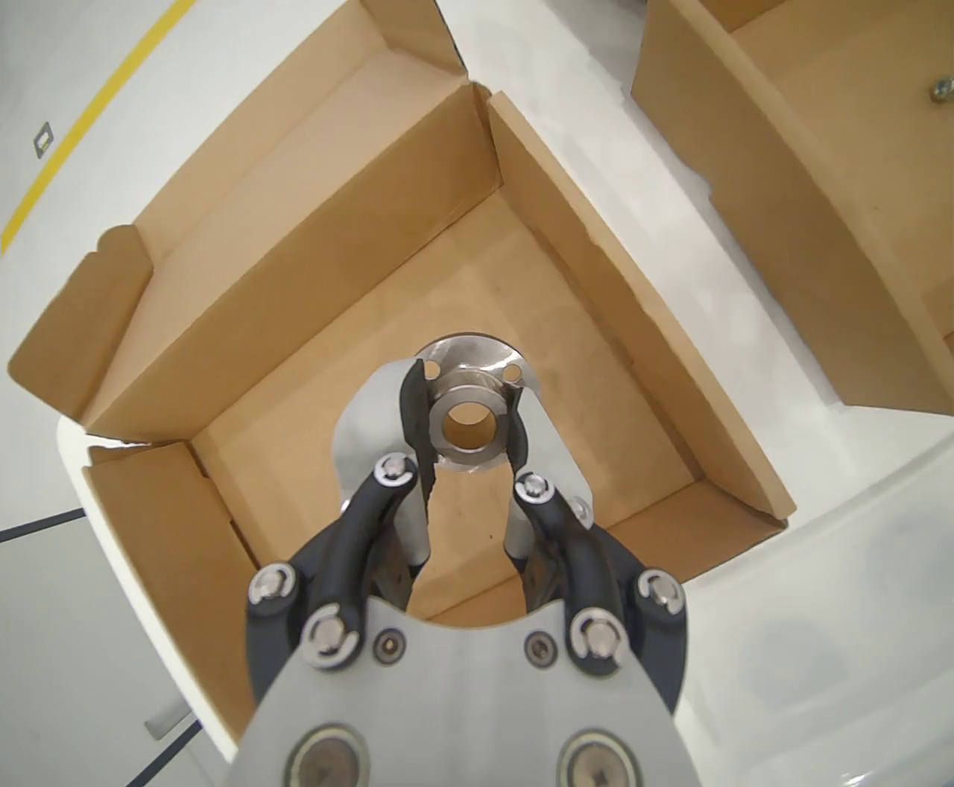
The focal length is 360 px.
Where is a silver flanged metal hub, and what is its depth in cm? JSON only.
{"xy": [475, 375], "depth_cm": 12.7}
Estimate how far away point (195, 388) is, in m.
0.229
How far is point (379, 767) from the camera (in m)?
0.045
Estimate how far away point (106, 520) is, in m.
0.208
